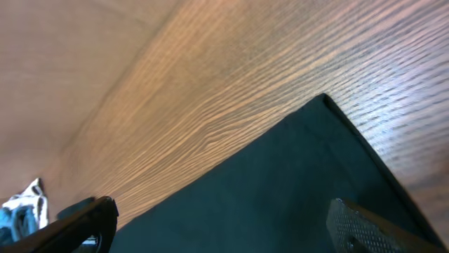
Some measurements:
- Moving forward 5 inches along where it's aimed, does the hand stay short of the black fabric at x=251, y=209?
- No
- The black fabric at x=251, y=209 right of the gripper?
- Yes
